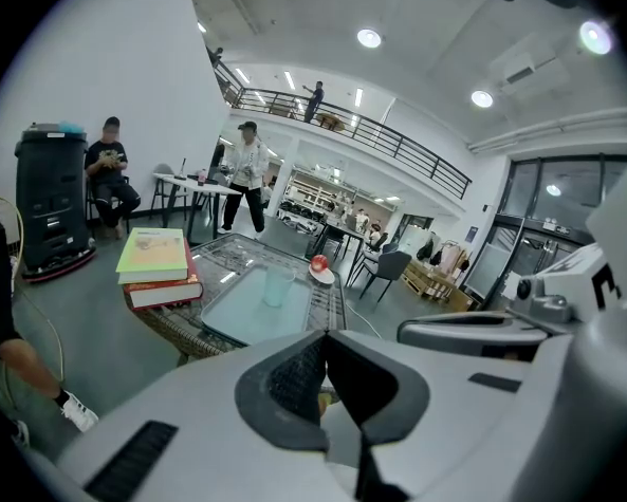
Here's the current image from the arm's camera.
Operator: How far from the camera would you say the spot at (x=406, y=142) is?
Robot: About 3.57 meters.
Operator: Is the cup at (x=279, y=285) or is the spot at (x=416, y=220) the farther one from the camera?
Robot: The spot at (x=416, y=220).
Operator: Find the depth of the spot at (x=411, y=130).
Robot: About 3.47 meters.
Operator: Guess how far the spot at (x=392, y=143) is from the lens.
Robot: About 3.62 meters.
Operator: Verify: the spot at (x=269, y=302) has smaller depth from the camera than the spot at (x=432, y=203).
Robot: Yes.
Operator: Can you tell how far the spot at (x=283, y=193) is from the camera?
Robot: About 4.38 meters.
